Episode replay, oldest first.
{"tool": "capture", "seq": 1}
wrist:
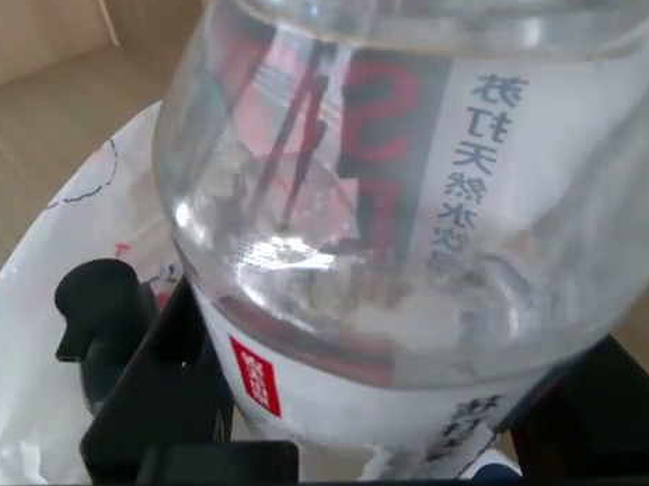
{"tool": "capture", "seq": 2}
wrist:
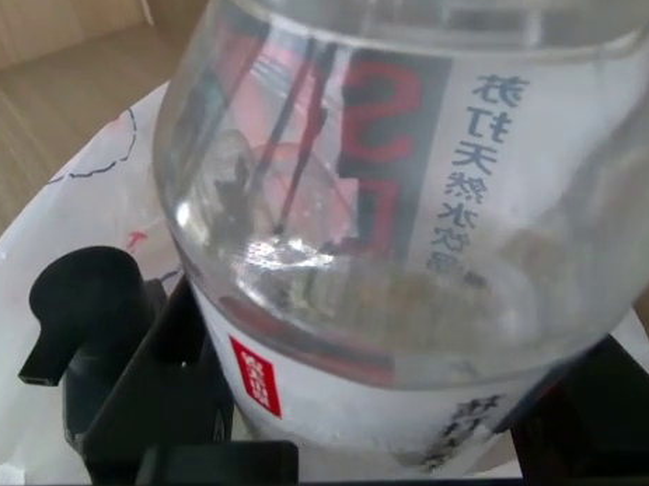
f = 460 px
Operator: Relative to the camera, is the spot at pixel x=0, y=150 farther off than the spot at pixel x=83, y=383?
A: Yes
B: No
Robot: A
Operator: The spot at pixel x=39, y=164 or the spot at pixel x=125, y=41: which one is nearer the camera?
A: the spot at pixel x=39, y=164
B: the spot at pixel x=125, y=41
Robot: A
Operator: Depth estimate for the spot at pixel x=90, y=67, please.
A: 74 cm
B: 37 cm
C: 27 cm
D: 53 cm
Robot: D
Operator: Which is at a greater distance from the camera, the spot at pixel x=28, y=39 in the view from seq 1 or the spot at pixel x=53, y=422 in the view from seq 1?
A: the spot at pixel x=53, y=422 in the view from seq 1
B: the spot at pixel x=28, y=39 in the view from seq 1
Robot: B
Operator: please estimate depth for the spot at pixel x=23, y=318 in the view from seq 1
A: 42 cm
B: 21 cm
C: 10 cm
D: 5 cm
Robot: B
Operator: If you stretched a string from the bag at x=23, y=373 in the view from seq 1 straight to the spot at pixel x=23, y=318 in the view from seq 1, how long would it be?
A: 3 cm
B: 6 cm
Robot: A
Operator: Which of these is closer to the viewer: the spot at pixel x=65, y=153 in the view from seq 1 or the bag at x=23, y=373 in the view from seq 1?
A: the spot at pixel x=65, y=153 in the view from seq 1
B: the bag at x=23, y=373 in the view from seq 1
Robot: B
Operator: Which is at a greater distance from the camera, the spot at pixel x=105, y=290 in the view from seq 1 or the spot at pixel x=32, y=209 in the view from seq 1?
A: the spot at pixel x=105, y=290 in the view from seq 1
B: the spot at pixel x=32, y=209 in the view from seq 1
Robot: B
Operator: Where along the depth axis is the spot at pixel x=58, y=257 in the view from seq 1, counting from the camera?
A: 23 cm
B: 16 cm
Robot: A
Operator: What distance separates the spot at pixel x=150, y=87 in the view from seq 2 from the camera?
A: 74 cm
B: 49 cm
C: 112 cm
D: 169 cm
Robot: B
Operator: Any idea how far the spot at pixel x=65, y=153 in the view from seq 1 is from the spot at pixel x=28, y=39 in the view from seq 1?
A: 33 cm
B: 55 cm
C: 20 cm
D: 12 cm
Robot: C
